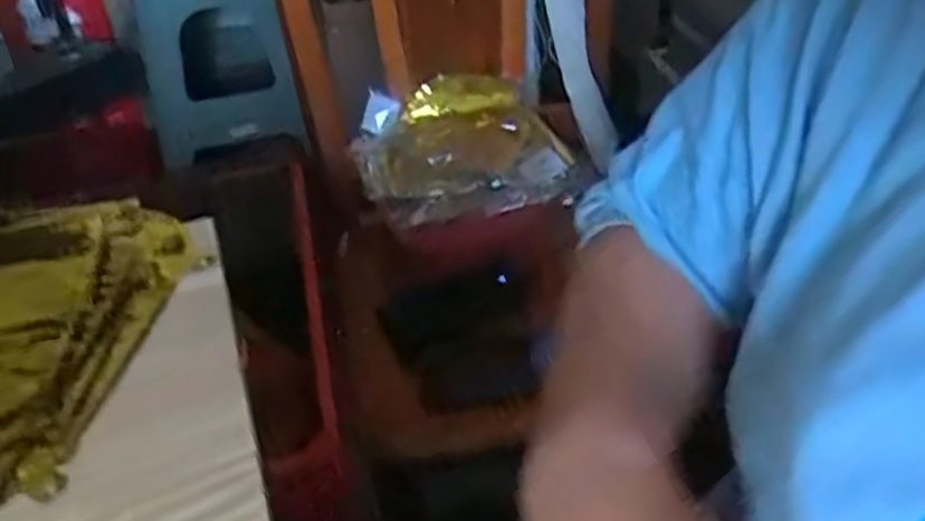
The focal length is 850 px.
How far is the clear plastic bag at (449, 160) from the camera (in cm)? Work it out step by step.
Edges: (352, 156), (574, 157)
True size: about 26.4 cm
Size in the image = sqrt((574 - 352)^2 + (157 - 156)^2) = 222 px
Distance from the camera = focal length * true size / size in the image = 850 * 26.4 / 222 = 101.1 cm
